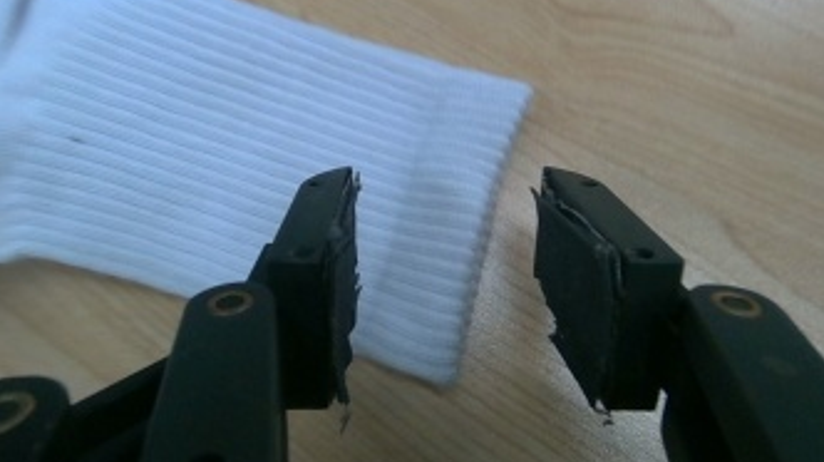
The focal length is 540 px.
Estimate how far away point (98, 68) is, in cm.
13.6
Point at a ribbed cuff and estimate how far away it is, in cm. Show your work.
Location: (209, 100)
Edge pixels: (38, 98), (484, 235)
Span in pixels = √((484 - 38)² + (235 - 98)²) = 467 px
Physical span ≈ 11.3 cm
Distance = focal length · physical span / span in pixels = 540 · 11.3 / 467 = 13.1 cm
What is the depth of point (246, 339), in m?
0.062
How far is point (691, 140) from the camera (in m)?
0.129
